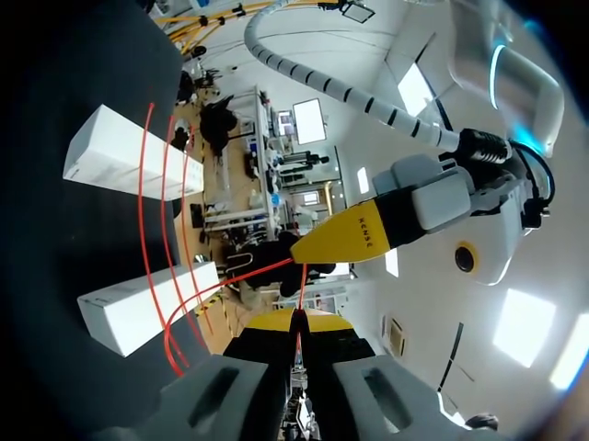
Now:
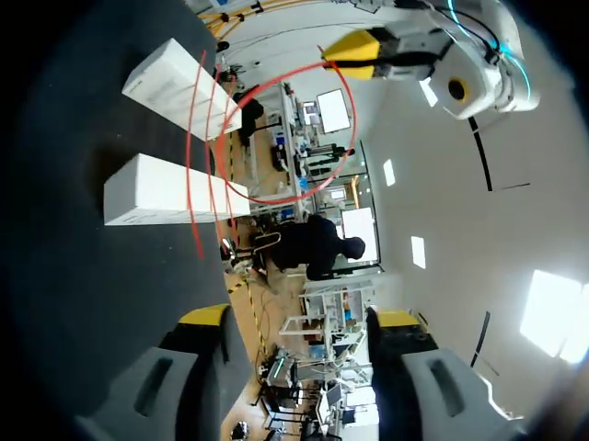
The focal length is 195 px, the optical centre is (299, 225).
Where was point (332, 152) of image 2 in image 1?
[306, 159]
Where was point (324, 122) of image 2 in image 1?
[299, 133]
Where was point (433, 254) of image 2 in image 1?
[406, 264]
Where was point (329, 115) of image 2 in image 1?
[304, 126]
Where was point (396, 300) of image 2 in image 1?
[369, 307]
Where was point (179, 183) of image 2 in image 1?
[148, 307]
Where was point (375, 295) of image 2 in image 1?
[348, 301]
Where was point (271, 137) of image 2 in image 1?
[244, 144]
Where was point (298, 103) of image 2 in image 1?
[273, 112]
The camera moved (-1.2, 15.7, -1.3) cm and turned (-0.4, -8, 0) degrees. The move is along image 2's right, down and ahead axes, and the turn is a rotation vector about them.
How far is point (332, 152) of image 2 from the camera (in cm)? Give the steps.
Same point in image 1: (306, 159)
Lens distortion: small
Without the rotation = (306, 159) rotated by (0.4, 8, 0) degrees = (334, 156)
Shift in y = 156 - 152 = 4 px, too small to triangulate
Depth by eye ≈ 378.7 cm
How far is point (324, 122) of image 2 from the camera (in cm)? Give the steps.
Same point in image 1: (299, 133)
Lens distortion: too large to triangulate
Depth by eye ≈ 224.4 cm
